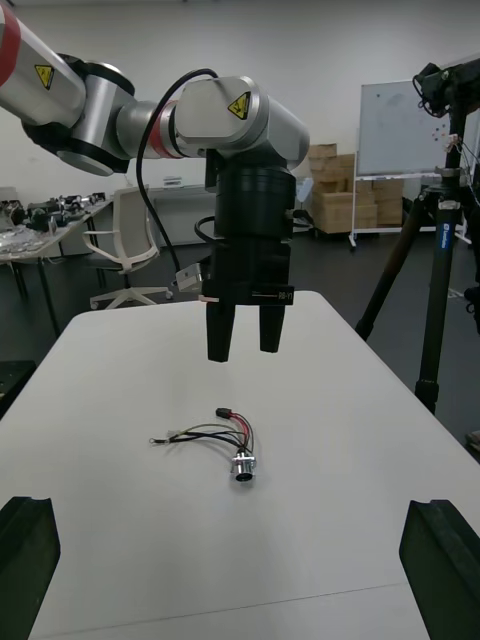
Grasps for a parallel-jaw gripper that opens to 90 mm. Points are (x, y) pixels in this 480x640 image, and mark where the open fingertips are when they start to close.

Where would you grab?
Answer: [[223, 463], [259, 456]]

